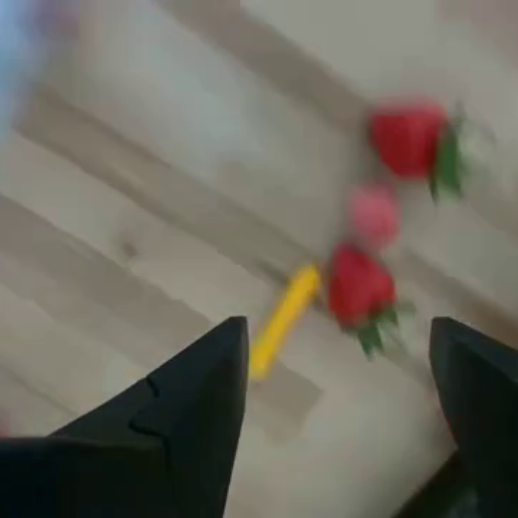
(1) Find the left/right offset of the strawberry @ x=413, y=127 relative to the tips of the gripper. [meters] Digits only. Use signs: + is right.
Solution: 0.031
(2) Is the arm lined up on the yellow stick @ x=301, y=292, give or take 0.03 m? (Y/N)
Solution: N
(3) depth of the yellow stick @ x=301, y=292
[meters] Digits only.
Solution: 0.225
(4) Find the depth of the strawberry @ x=413, y=127. [meters] Digits only.
Solution: 0.186
